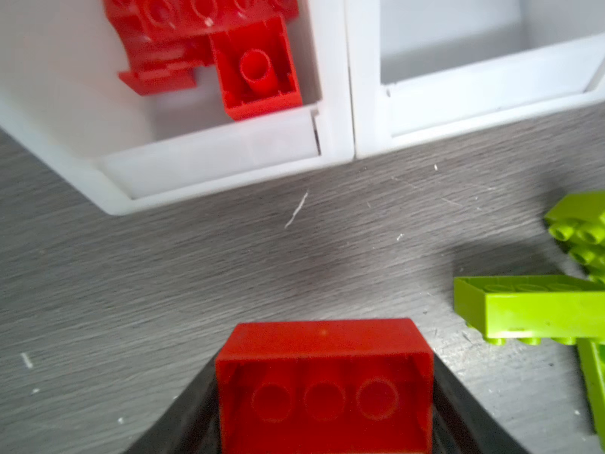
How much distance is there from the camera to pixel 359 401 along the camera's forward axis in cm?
7.7

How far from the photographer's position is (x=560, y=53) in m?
0.088

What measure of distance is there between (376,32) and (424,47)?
81 millimetres

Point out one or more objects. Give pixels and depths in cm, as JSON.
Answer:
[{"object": "end bin", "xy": [226, 165], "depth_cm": 11.5}, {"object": "red brick", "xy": [324, 387], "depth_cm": 8.0}]

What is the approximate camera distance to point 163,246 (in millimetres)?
160

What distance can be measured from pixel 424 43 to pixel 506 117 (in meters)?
0.063

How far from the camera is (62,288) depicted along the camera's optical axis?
0.168m

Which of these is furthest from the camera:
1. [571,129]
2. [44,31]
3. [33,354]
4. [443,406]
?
[33,354]

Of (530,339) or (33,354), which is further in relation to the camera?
(33,354)

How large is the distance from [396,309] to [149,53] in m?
0.187

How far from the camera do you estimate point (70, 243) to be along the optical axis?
167 mm

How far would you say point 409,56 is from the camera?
0.134 metres

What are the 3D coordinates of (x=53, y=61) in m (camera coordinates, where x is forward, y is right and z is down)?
(0.103, -0.095, -0.059)

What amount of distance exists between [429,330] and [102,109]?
0.196m

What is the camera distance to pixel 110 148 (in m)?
0.122

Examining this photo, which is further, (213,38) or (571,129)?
(571,129)

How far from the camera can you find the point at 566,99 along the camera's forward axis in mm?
100

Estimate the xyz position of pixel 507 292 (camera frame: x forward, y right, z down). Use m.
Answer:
(0.111, 0.096, 0.028)
